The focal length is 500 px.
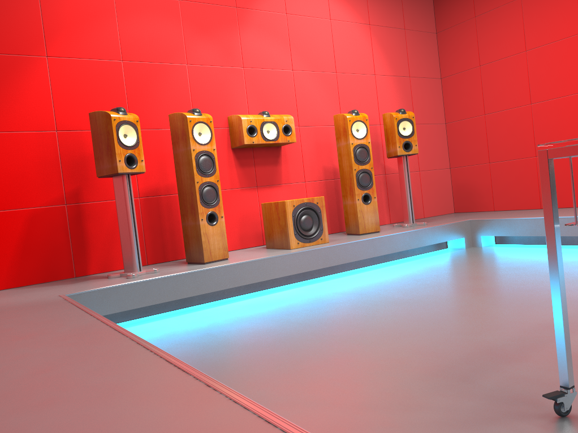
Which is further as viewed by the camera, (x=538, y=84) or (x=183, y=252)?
(x=538, y=84)

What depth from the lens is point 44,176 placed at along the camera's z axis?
333 centimetres

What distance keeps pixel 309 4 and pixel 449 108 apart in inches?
77.8

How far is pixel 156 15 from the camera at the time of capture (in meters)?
3.79

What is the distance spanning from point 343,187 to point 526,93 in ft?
6.77

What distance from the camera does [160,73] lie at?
12.4 ft

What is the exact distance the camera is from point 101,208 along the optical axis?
3.53 metres

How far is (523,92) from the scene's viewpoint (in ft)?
15.7

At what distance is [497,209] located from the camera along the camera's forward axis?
517cm

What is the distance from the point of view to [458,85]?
5.38 m

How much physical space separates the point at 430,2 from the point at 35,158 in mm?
4360

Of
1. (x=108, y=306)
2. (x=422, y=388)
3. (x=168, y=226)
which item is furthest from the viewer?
(x=168, y=226)

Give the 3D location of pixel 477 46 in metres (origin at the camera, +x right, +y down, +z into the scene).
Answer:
(1.93, -1.74, 5.14)

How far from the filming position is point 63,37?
11.2ft

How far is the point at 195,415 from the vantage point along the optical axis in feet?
3.01

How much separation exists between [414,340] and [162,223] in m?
2.32

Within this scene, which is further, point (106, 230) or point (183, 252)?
point (183, 252)

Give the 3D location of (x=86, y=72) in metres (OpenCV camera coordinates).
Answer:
(-1.41, -1.01, 3.50)

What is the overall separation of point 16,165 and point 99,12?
1237 millimetres

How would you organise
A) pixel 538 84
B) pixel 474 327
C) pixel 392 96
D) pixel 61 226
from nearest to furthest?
1. pixel 474 327
2. pixel 61 226
3. pixel 538 84
4. pixel 392 96

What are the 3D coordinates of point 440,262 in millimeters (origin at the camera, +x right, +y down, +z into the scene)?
(1169, 356, 3874)

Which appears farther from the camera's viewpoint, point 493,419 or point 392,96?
point 392,96

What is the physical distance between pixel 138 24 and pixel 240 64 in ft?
2.82
